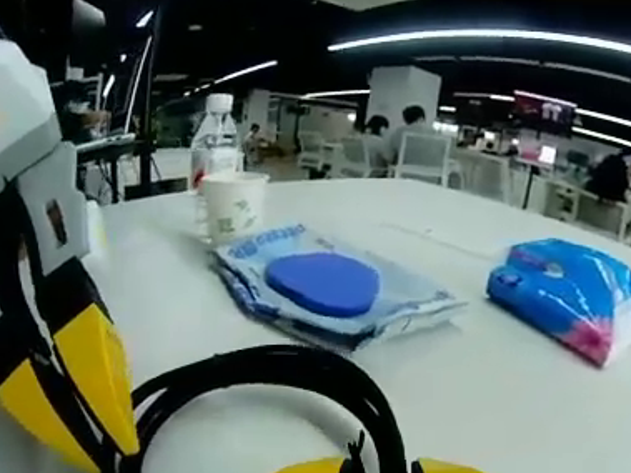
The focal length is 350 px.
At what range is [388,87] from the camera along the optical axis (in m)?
4.68

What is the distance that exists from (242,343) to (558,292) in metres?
0.25

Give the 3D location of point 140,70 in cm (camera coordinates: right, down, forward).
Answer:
(-47.3, -45.5, 78.8)

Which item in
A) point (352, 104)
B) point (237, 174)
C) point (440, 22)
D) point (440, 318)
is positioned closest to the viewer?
point (440, 318)

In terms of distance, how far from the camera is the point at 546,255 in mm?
269

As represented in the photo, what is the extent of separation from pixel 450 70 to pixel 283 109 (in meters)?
2.57

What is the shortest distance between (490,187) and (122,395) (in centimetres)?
314.1

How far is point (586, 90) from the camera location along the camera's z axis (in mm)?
3533

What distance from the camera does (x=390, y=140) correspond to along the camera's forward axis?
133.61 inches

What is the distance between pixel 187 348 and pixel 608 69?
5.14m

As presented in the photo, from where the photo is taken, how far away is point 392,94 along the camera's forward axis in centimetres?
467.7

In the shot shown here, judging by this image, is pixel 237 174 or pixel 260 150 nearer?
pixel 237 174

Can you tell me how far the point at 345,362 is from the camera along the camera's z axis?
5.96 inches

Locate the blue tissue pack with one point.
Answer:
[568, 295]

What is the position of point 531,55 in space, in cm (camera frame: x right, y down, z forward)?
(263.6, -255.7, 360.7)

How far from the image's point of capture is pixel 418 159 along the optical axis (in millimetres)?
3073

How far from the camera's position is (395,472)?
0.10 meters

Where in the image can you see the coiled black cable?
(260,375)
